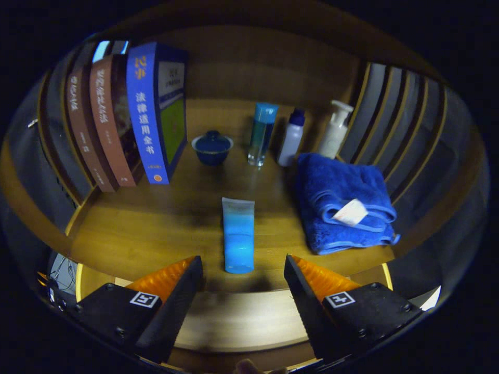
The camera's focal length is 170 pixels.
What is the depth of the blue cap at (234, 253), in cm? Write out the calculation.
Physical span ≈ 3.1 cm
Edges: (224, 253), (253, 253)
Apparent span = 253 - 224 = 29 px
Distance = focal length × physical span / apparent span = 170 × 3.1 / 29 = 18.2 cm
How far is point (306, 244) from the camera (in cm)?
21.2
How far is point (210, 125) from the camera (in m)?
0.350
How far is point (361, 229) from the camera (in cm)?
17.9
